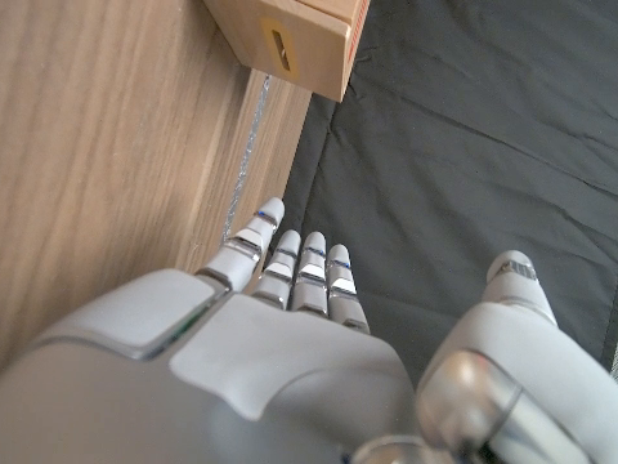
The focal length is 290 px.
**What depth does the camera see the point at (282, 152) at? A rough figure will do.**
roughly 47 centimeters

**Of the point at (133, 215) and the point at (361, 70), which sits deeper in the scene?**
the point at (361, 70)

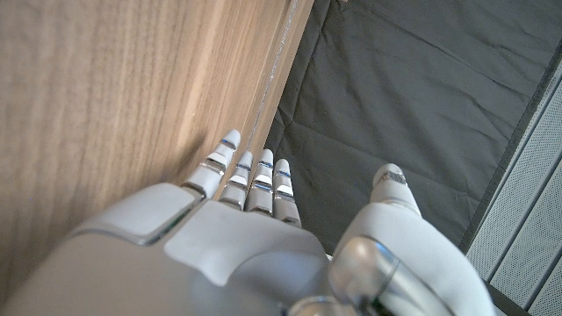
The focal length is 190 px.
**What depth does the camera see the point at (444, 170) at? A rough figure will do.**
roughly 68 centimeters

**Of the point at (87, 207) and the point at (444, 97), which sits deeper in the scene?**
the point at (444, 97)

